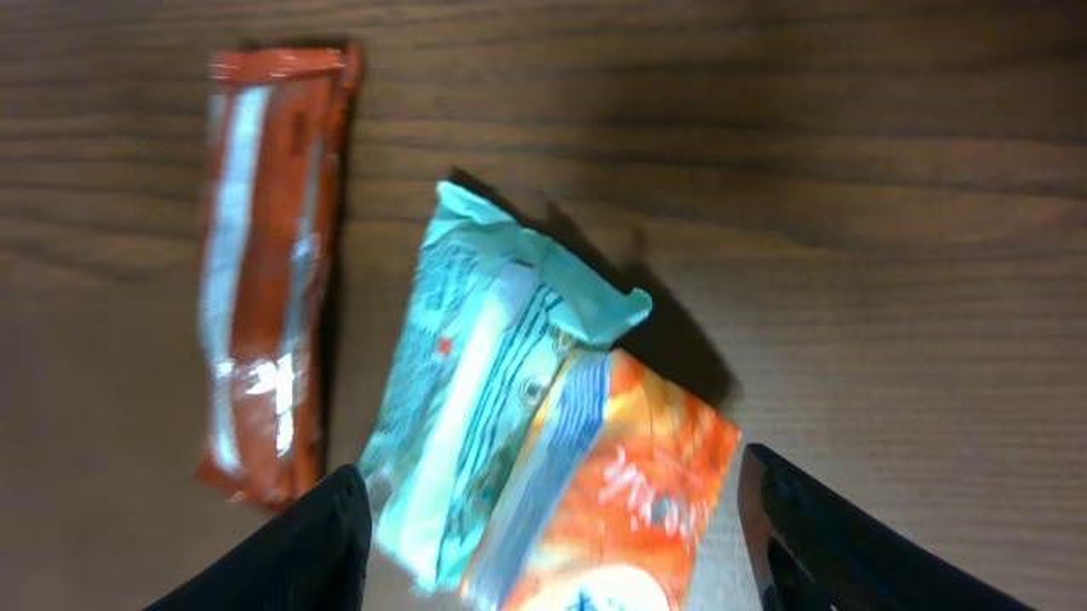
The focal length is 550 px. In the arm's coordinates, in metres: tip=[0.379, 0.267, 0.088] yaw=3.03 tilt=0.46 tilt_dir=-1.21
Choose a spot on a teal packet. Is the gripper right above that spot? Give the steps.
Teal packet: at (467, 425)
Spot straight below the gripper: (578, 438)
Offset right in the image: about -0.033 m
Offset up in the image: about -0.002 m
Image right, in the arm's axes = (cos(yaw), sin(yaw)) = (cos(3.03), sin(3.03)) = (-0.994, 0.111)
Image up, in the arm's axes = (-sin(yaw), cos(yaw)) = (-0.111, -0.994)
Move = offset right * image right + offset up * image up = -0.033 * (-0.994, 0.111) + (-0.002) * (-0.111, -0.994) = (0.033, -0.002) m
Goal = tip + move = (0.379, 0.267) + (0.033, -0.002) = (0.412, 0.265) m
Length of the move = sqrt(0.033^2 + (-0.002)^2) = 0.033 m
Lined up (within 0.02 m)? 0.033 >= 0.02, so no
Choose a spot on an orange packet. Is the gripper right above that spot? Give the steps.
Orange packet: at (630, 484)
Spot straight below the gripper: (578, 438)
Offset right in the image: about 0.014 m
Offset up in the image: about -0.010 m
Image right, in the arm's axes = (cos(yaw), sin(yaw)) = (cos(3.03), sin(3.03)) = (-0.994, 0.111)
Image up, in the arm's axes = (-sin(yaw), cos(yaw)) = (-0.111, -0.994)
Move = offset right * image right + offset up * image up = 0.014 * (-0.994, 0.111) + (-0.010) * (-0.111, -0.994) = (-0.013, 0.011) m
Goal = tip + move = (0.379, 0.267) + (-0.013, 0.011) = (0.366, 0.278) m
Length of the move = sqrt((-0.013)^2 + 0.011^2) = 0.017 m
Lined up (within 0.02 m)? 0.017 < 0.02, so yes
